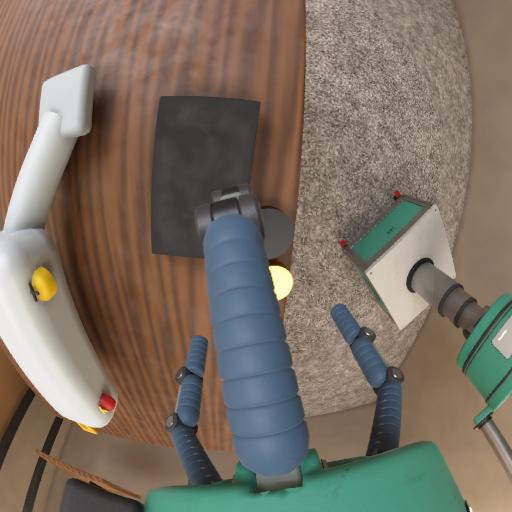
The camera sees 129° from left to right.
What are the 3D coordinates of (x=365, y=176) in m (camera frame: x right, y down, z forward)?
(0.565, -0.410, 1.033)

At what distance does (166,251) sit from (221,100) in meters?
0.22

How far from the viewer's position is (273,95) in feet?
0.89

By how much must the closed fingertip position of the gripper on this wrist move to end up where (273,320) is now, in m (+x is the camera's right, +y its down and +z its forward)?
(0.000, -0.016, -0.129)

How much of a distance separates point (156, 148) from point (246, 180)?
0.13 meters

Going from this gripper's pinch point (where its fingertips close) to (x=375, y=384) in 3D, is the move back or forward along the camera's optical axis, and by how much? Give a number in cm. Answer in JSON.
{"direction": "back", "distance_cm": 6.1}

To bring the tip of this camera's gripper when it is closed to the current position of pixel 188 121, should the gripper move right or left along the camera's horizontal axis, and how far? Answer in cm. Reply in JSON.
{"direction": "left", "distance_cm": 8.7}

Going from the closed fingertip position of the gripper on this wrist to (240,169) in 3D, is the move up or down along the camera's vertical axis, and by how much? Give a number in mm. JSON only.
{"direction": "up", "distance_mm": 138}

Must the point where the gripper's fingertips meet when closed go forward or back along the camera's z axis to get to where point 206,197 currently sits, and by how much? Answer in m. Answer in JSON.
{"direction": "forward", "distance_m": 0.109}

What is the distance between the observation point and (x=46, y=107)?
0.18 meters

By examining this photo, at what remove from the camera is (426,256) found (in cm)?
88.8

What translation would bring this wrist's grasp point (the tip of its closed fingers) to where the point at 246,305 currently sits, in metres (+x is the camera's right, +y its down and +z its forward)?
(-0.005, -0.019, -0.130)

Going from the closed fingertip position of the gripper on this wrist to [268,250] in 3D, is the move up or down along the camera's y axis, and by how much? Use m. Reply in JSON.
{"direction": "up", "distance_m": 0.038}

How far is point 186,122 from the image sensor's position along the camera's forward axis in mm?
241

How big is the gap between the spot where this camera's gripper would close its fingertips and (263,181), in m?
0.20

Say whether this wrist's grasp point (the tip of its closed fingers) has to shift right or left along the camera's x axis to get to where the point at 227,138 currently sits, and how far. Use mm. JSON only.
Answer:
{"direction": "left", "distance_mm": 38}

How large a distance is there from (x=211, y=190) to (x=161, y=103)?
13.7cm

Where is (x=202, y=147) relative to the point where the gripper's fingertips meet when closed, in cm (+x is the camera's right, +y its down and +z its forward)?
(-7.0, -16.4, 8.3)

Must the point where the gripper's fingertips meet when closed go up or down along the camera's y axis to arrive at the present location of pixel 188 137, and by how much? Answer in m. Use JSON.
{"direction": "up", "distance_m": 0.177}

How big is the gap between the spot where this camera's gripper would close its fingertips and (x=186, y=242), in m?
0.17
